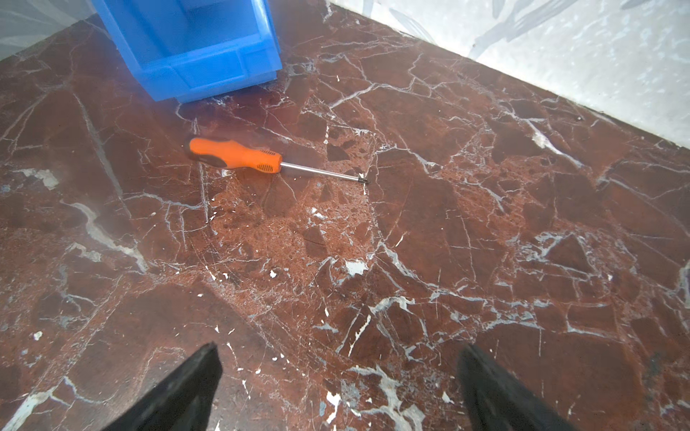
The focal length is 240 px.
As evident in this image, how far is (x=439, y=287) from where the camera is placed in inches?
9.00

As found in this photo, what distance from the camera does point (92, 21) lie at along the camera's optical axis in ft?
1.243

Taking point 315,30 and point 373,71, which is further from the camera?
point 315,30

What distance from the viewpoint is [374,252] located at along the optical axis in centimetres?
24.0

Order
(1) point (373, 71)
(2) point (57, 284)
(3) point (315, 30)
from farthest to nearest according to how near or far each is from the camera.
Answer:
(3) point (315, 30), (1) point (373, 71), (2) point (57, 284)

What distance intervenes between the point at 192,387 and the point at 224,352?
14.0cm

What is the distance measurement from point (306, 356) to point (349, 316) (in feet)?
0.152

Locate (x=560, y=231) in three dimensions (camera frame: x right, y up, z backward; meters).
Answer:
(0.241, -0.015, -0.260)

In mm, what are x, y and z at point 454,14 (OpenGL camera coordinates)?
(188, 301, -386)

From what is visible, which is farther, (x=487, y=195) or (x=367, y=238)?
(x=487, y=195)

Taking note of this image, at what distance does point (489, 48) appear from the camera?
0.391m

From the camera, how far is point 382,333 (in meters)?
0.210

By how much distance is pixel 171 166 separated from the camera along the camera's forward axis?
0.272 meters

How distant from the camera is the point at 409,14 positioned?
16.46 inches

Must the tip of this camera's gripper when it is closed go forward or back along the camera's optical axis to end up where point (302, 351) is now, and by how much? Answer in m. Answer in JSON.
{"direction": "forward", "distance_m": 0.107}

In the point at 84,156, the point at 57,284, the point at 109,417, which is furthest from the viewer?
the point at 84,156

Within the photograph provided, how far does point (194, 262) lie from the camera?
22.8 centimetres

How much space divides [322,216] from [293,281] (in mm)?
69

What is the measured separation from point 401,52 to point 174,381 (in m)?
0.447

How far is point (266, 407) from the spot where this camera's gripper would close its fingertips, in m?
0.135

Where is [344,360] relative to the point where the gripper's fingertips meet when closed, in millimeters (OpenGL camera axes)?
(8, -60, -106)

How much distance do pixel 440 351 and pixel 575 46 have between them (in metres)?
0.434

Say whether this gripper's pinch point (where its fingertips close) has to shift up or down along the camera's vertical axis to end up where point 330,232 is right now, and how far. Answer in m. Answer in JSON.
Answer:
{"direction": "up", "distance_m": 0.035}

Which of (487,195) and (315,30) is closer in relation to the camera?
(487,195)

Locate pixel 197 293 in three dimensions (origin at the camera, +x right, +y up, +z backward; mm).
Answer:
(-124, -64, -217)

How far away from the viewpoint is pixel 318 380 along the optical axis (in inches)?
7.61

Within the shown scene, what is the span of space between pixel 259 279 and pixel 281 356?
2.54 inches
